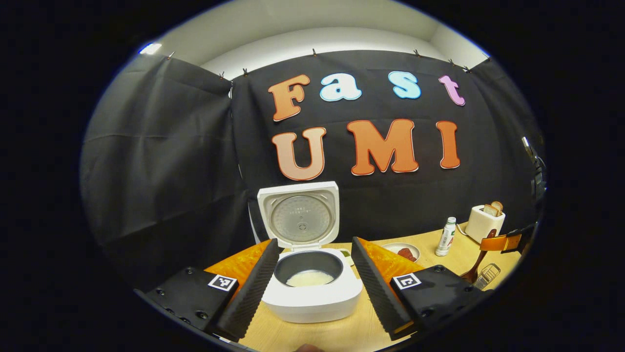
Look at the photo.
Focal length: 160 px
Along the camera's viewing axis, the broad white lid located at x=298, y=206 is 45.2 centimeters out.
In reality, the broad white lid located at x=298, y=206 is 23.6 centimeters wide.
